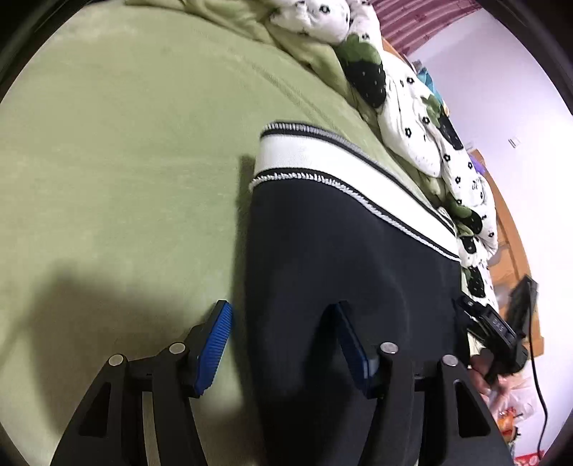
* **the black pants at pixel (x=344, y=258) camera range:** 0.13 meters
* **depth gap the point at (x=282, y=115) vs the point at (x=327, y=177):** 0.09 meters
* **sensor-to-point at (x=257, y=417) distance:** 0.09 meters
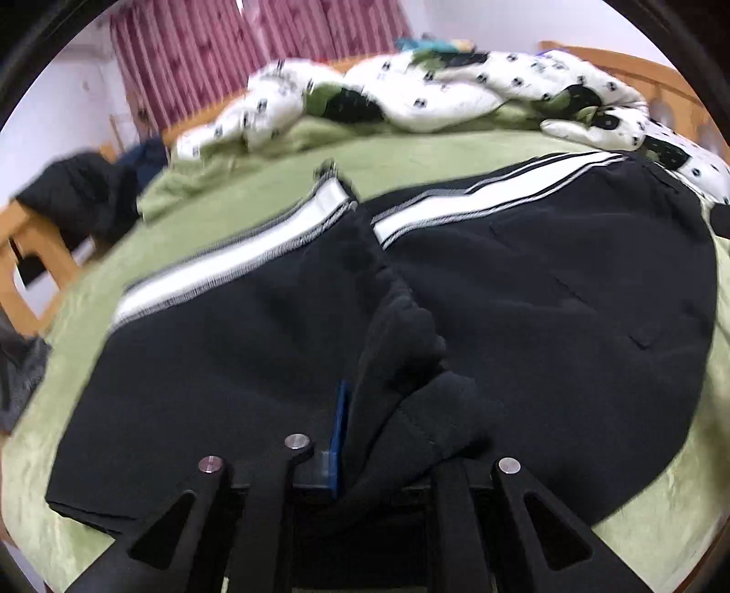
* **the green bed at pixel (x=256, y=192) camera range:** 0.45 meters
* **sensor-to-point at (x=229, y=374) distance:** 0.14 meters
